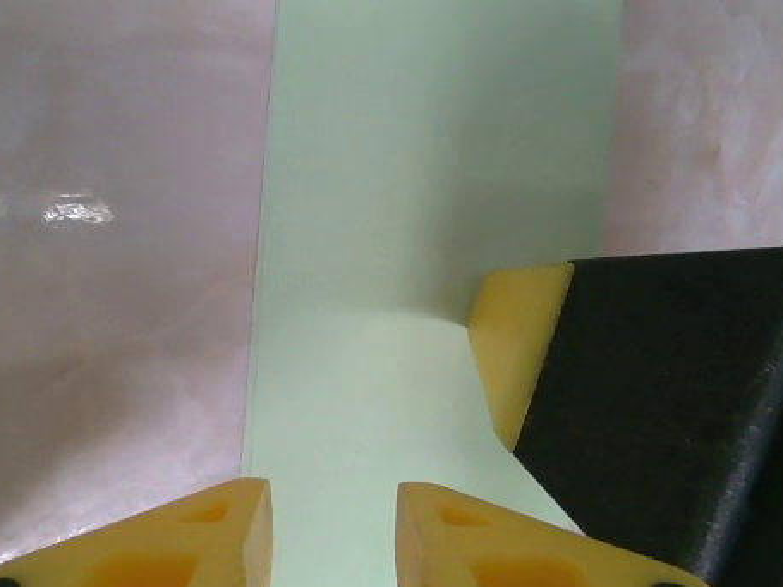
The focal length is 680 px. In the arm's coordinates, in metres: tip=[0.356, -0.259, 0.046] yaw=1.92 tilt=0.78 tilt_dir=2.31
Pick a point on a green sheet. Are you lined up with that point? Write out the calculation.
Green sheet: pixel (447, 55)
Spot straight below the gripper: (214, 441)
Gap right in the image ≈ 0.056 m
Gap up in the image ≈ 0.068 m
Image right, in the arm's axes = (cos(yaw), sin(yaw)) = (cos(1.92), sin(1.92)) = (-0.342, 0.940)
Image up, in the arm's axes = (-sin(yaw), cos(yaw)) = (-0.940, -0.342)
Move = gap right × image right + gap up × image up = 0.056 × (-0.342, 0.940) + 0.068 × (-0.940, -0.342) = (-0.083, 0.029) m
Target = tip + move = (0.356, -0.259) + (-0.083, 0.029) = (0.273, -0.230) m
Length of the move = √((-0.083)² + 0.029²) = 0.088 m
Lined up (within 0.02 m)? 0.088 ≥ 0.02, so no
